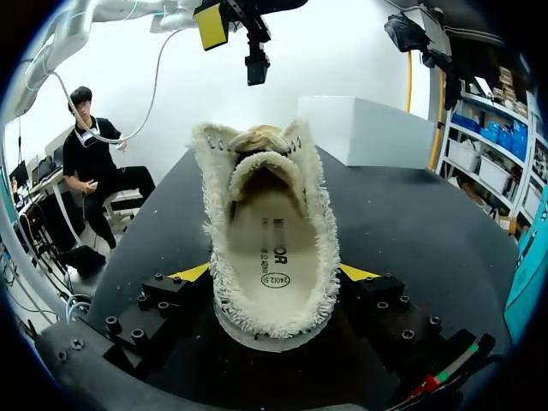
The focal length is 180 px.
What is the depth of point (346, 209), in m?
0.208
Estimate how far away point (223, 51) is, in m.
1.019
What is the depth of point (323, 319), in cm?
6.2
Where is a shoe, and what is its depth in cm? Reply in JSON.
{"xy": [269, 278], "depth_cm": 9.9}
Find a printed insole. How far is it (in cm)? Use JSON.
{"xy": [272, 254], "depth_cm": 11.6}
